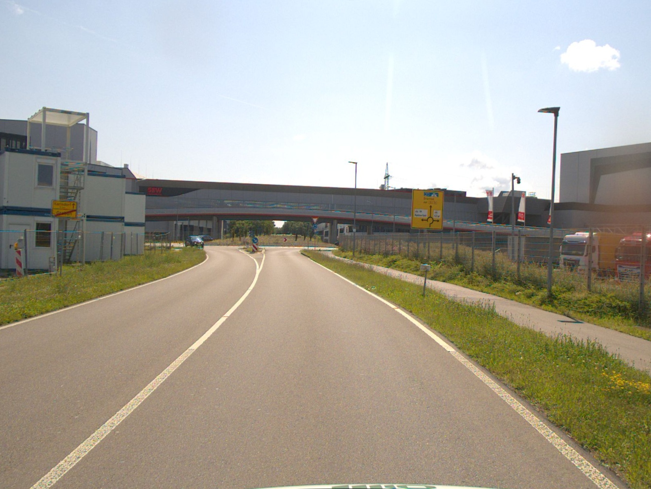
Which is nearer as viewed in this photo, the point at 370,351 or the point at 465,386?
the point at 465,386

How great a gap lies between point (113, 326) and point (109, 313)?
7.29 feet

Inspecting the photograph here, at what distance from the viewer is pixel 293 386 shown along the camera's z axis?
6984 millimetres

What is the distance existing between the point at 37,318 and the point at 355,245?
50.9 meters

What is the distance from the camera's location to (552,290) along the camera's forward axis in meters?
18.0

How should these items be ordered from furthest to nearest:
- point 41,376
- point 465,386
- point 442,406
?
point 41,376 > point 465,386 > point 442,406

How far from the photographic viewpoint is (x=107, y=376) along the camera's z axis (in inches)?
298

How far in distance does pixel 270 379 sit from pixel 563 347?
401 centimetres

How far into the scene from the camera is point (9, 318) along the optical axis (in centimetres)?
1228

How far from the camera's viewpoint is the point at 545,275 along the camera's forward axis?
20.2 m

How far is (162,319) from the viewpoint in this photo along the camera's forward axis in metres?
13.0

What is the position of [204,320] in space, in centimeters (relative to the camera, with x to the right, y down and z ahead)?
(-231, 138, 1264)

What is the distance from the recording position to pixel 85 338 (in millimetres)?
10369

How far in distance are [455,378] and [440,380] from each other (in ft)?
0.72

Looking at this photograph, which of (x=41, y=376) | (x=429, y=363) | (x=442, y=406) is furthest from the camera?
(x=429, y=363)

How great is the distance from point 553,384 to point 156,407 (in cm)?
398

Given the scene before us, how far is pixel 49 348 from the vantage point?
9471 millimetres

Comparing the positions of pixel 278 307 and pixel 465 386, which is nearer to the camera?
pixel 465 386

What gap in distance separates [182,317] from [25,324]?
2.82 meters

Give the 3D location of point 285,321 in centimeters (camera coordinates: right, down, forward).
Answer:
(-75, 138, 1244)

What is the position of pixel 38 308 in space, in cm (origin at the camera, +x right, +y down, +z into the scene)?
(-583, 124, 1355)

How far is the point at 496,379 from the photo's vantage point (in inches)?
285

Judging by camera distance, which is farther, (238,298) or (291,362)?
(238,298)
